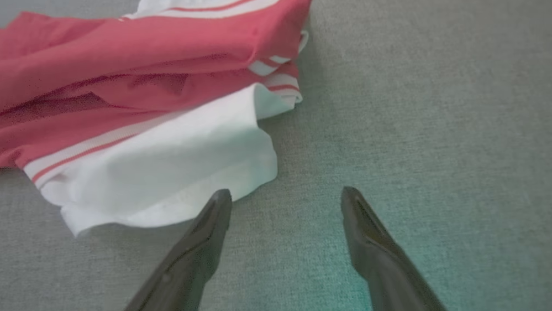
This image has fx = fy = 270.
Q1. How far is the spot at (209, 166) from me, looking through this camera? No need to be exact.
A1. Somewhere near 13 cm.

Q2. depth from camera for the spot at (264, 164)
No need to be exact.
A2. Roughly 13 cm.

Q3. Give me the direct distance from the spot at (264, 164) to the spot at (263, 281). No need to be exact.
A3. ~6 cm

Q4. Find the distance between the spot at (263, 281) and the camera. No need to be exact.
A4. Estimated at 13 cm.

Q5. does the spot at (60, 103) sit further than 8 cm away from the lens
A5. Yes.

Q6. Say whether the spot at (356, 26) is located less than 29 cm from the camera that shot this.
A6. Yes.

